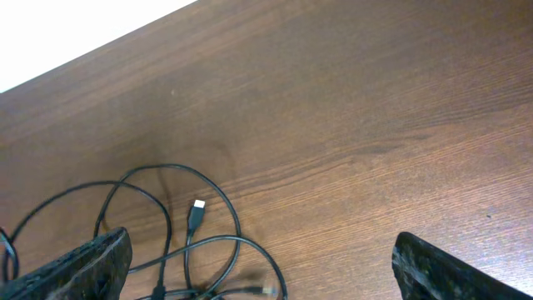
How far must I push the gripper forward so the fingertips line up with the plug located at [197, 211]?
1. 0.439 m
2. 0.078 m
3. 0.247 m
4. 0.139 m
3
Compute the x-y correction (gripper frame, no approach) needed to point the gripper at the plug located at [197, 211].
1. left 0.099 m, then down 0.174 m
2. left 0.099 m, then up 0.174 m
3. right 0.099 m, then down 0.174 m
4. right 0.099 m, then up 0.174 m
1
